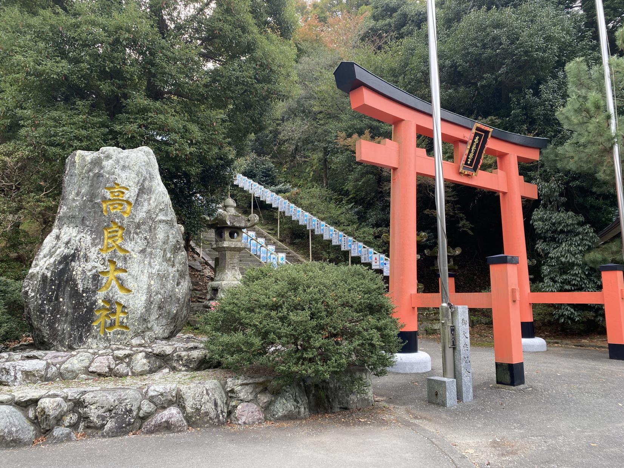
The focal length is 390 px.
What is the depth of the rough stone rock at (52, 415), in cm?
365.0
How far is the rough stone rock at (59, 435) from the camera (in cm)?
362.9
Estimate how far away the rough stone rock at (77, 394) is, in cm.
377.1
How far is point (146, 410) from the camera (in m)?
3.875
